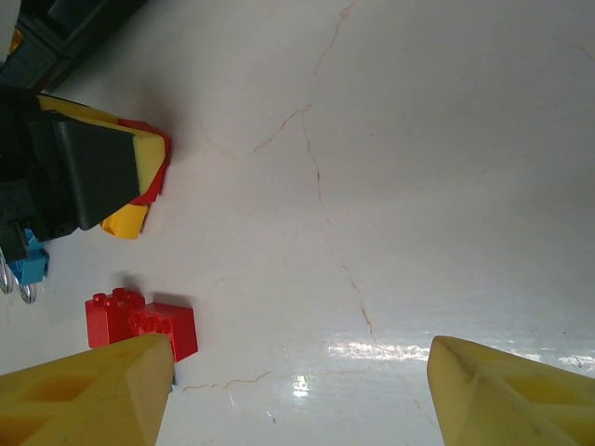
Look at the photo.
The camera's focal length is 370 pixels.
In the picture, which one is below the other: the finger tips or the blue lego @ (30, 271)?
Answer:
the finger tips
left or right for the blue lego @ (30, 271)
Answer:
left
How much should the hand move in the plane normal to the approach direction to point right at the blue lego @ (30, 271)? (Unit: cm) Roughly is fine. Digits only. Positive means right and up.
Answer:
-28, -14
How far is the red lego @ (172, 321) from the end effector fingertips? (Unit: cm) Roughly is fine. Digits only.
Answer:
17
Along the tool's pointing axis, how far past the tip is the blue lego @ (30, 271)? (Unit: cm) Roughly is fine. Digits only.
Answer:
24
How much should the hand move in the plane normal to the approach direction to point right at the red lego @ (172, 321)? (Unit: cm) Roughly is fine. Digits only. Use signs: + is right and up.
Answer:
-8, -10
